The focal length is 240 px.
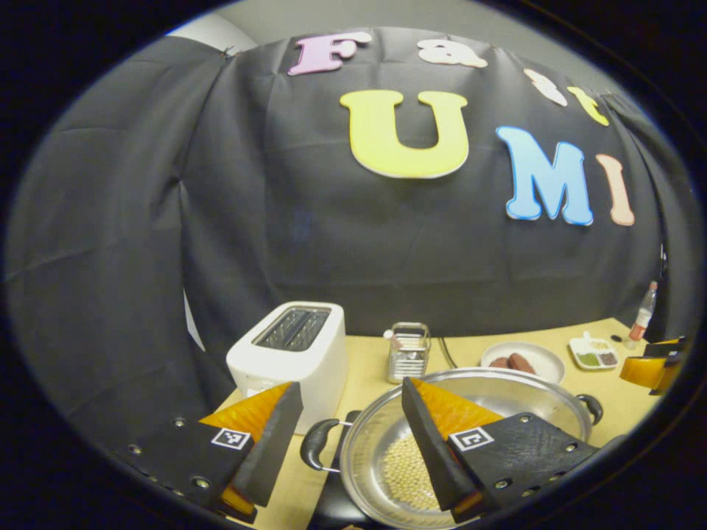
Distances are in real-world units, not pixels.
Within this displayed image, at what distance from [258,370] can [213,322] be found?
20.38 inches

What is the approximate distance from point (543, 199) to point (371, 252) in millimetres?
547

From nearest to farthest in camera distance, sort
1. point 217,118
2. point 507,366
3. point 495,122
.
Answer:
1. point 507,366
2. point 495,122
3. point 217,118

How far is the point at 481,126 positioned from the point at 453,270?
478 mm

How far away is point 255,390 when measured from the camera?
24.4cm

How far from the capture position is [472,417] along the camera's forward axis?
81mm

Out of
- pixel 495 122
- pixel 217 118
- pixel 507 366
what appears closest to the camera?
pixel 507 366

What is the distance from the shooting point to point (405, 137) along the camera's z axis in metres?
0.516

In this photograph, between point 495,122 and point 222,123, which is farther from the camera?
point 222,123

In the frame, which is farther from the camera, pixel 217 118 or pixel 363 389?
pixel 217 118

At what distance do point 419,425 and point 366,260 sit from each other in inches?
20.51

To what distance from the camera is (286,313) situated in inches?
15.78

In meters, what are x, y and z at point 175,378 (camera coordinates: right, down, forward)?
(-0.522, 0.372, 0.461)

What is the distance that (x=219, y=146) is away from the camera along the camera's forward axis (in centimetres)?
53.8

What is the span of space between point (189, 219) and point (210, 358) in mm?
517

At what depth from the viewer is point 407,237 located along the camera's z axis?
57.4 cm

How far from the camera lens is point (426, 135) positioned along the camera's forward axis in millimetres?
508

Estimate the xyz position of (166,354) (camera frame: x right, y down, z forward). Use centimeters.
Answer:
(-52.6, 28.0, 45.8)

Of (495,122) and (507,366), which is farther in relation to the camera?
(495,122)

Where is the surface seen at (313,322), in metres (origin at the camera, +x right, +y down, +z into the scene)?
(-0.066, 0.106, 0.369)

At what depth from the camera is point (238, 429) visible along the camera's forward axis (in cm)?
7.2

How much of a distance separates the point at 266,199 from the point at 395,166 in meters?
0.349

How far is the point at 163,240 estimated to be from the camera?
0.491 metres
